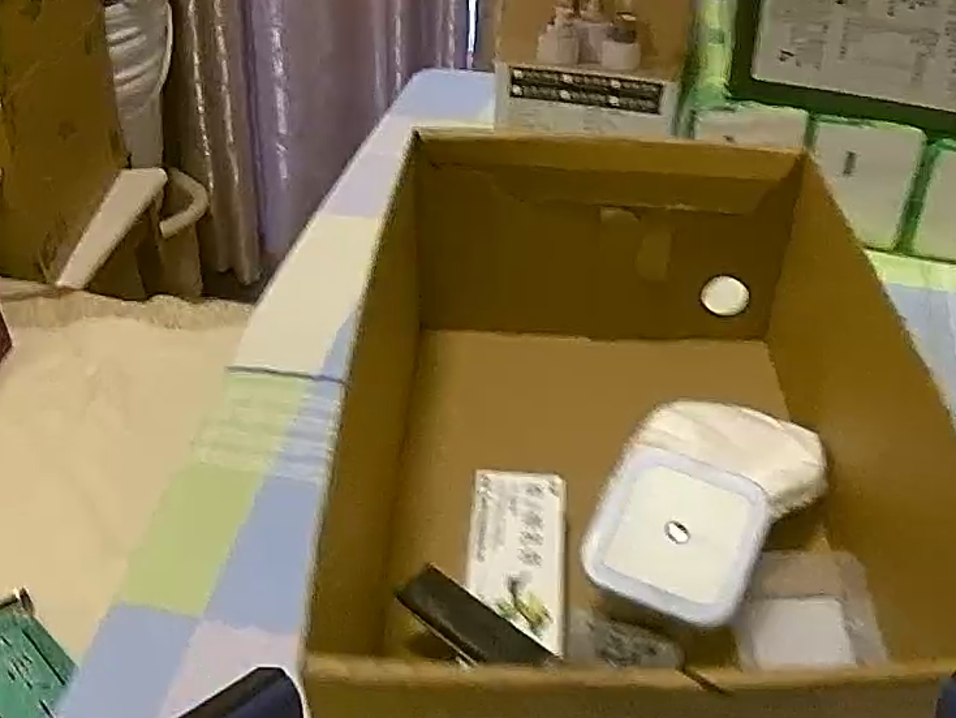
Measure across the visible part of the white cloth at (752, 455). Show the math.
True size ≈ 8.8 cm
Endpoints: (651, 412), (825, 487)
Size in the image = √((825 - 651)² + (487 - 412)²) = 189 px
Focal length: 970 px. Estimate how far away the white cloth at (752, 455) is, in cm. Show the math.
Distance from the camera = focal length × true size / size in the image = 970 × 8.8 / 189 = 45.2 cm
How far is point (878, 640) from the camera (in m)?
0.39
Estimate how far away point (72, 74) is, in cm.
113.4
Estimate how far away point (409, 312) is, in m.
0.50
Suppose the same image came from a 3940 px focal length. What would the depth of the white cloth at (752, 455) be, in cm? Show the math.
Distance from the camera = focal length × true size / size in the image = 3940 × 8.8 / 189 = 183.4 cm
